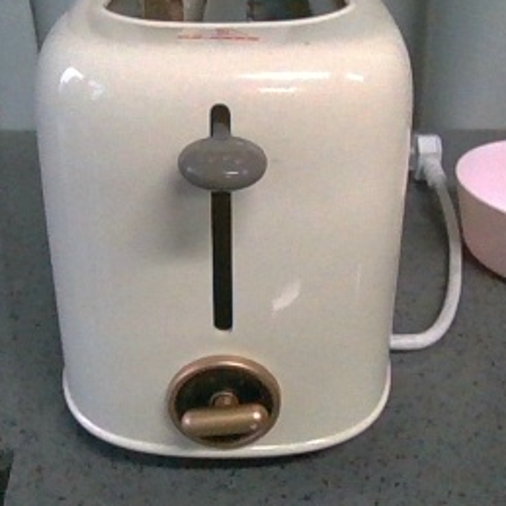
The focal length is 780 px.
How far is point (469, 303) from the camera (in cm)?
40.3
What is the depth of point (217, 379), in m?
0.261
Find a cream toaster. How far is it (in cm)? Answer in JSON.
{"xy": [223, 153], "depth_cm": 20.8}
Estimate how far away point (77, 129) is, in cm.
23.4
